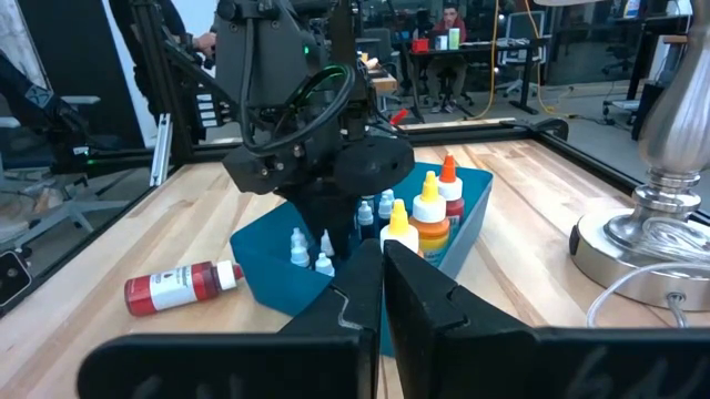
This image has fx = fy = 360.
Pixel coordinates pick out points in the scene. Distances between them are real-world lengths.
(1) What's the straight distance from point (114,129) over to point (499,177)?
Solution: 343.1 centimeters
(2) What's the straight distance from point (51,42) over to point (672,221)?
Solution: 373.9 centimeters
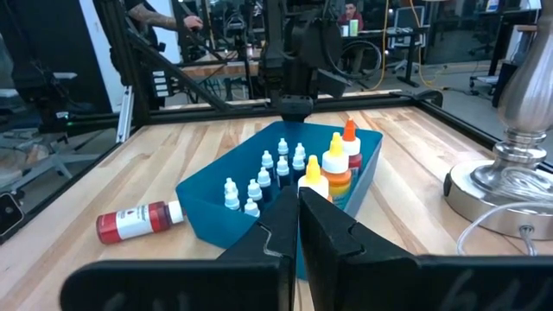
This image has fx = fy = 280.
(3) What's the straight distance from point (400,168) over to point (416,145)?
Solution: 10.3 centimeters
(4) What's the straight distance from point (389,178) over to point (467,182)?
Solution: 10.4 centimeters
